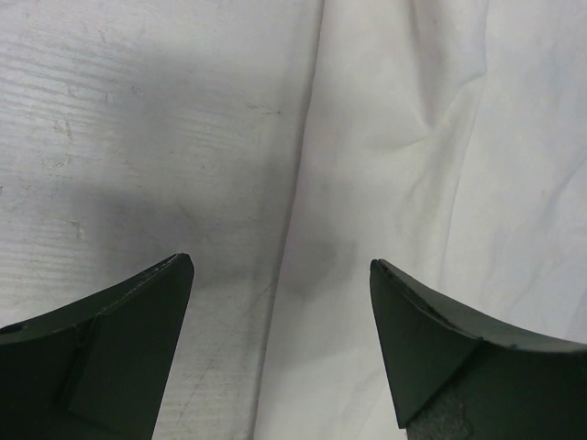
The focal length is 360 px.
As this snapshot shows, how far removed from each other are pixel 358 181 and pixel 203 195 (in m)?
0.077

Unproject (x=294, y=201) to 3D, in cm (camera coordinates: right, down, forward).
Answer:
(0.2, -1.1, 17.2)

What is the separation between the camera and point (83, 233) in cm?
14.2

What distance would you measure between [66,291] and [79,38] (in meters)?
0.096

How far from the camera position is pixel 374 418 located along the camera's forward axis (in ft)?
0.766

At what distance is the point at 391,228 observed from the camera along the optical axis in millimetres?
198

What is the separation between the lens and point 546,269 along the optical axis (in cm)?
26.0

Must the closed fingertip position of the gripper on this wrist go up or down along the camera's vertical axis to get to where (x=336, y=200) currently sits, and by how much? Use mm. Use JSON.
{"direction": "up", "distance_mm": 29}

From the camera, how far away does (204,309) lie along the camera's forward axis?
170mm

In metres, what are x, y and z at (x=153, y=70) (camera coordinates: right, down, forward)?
(-0.052, -0.058, 0.136)

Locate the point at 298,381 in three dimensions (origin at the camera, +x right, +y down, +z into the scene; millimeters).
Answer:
(4, 89, 203)

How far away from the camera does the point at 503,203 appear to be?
0.741 feet

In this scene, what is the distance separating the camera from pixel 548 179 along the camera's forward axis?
23.6 centimetres

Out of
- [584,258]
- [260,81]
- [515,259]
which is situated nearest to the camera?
[260,81]

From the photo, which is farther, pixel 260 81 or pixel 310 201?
pixel 310 201

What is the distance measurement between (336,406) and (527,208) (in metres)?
0.178

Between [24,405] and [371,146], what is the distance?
162 millimetres

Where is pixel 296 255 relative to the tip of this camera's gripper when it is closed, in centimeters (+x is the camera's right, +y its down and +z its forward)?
(0.8, -0.2, 3.1)

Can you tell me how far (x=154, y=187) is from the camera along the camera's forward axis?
0.147 metres

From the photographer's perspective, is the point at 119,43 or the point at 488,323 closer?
the point at 488,323

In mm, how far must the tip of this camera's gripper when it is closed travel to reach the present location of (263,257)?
26

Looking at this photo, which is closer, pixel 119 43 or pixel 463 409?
pixel 463 409

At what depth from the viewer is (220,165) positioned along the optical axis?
0.155 meters

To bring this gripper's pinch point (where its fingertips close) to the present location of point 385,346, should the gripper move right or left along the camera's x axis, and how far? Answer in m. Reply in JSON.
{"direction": "right", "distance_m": 0.038}

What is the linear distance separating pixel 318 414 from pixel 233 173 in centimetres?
15.4

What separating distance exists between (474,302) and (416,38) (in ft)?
0.557

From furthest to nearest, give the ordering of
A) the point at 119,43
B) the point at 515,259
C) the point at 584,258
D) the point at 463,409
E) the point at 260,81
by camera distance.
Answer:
1. the point at 584,258
2. the point at 515,259
3. the point at 260,81
4. the point at 119,43
5. the point at 463,409
